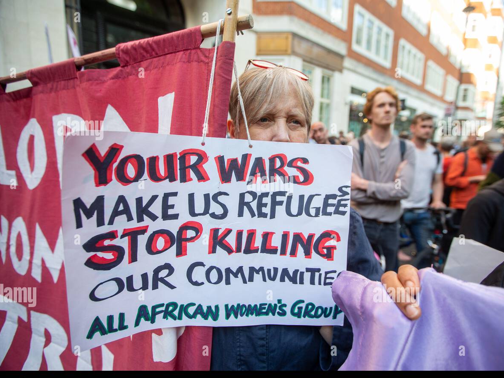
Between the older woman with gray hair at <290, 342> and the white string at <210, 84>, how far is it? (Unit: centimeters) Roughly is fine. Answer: 55 cm
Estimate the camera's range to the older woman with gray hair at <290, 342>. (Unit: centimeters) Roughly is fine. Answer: I'd say 71 cm.
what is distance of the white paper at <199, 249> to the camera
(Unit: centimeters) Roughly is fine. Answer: I'd say 68 cm.
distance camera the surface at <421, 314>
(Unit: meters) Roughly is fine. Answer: Close to 0.52 m.
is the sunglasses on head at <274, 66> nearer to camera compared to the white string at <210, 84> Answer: no
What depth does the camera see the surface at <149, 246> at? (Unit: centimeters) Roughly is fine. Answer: It's about 67 cm away.
